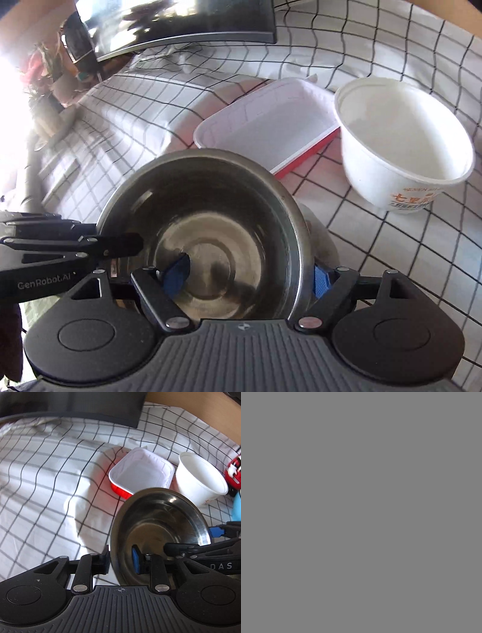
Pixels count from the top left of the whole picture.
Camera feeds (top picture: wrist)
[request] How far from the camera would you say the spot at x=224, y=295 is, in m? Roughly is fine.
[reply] 0.15 m.
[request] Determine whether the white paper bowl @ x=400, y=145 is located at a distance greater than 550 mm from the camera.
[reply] No.
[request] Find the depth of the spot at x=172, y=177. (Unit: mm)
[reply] 149 mm.
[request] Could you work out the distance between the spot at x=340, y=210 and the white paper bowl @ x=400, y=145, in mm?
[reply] 123 mm.
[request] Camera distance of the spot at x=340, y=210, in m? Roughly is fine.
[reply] 0.21 m.
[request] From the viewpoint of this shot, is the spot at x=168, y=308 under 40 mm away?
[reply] No.
